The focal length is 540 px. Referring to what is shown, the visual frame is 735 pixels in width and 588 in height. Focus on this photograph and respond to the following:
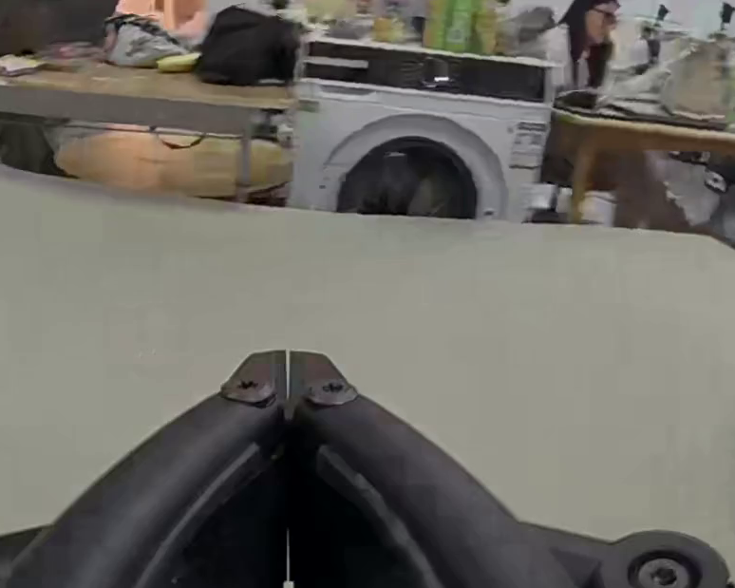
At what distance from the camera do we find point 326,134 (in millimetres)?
1160

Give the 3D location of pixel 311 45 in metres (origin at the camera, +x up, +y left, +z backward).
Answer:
(0.535, 0.114, -1.077)

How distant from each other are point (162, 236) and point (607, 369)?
59.3cm

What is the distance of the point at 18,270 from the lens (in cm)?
55.7

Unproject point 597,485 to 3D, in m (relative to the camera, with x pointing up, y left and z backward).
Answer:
(-0.163, -0.183, -0.407)

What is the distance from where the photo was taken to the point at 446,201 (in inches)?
50.96

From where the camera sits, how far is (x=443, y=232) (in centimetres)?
89.5

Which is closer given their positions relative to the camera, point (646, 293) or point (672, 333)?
point (672, 333)

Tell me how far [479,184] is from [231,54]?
0.637 m

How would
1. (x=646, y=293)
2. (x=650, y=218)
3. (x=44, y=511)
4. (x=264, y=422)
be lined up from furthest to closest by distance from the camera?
1. (x=650, y=218)
2. (x=646, y=293)
3. (x=44, y=511)
4. (x=264, y=422)

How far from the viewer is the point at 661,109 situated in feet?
4.047

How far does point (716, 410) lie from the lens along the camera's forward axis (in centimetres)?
48.8

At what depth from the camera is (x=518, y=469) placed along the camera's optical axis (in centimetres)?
42.3

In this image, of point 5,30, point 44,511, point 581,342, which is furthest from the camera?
point 5,30

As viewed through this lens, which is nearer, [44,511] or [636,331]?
[44,511]

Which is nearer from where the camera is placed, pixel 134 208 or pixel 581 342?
pixel 581 342

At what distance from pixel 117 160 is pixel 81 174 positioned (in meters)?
0.170

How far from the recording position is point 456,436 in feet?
1.482

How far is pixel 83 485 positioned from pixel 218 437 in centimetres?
31.9

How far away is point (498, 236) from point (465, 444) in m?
0.522

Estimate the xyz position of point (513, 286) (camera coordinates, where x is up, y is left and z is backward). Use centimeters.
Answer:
(0.3, -19.6, -72.6)

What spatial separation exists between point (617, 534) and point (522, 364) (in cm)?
22.6

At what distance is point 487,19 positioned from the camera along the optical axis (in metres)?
1.064
